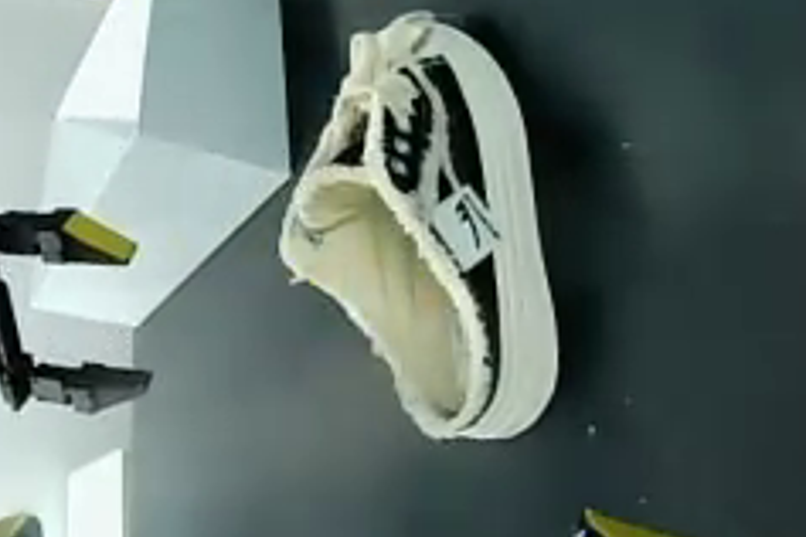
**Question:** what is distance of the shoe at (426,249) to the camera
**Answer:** 31.7 centimetres

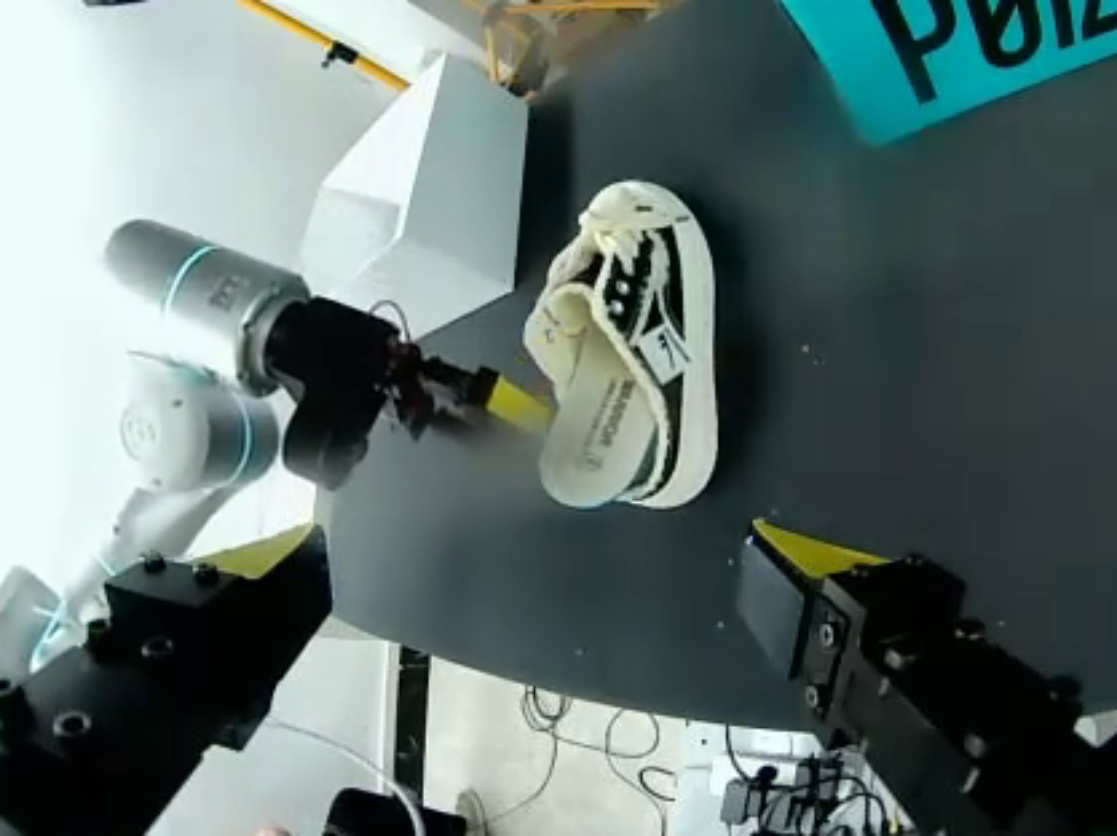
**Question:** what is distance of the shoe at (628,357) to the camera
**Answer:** 32.2 centimetres

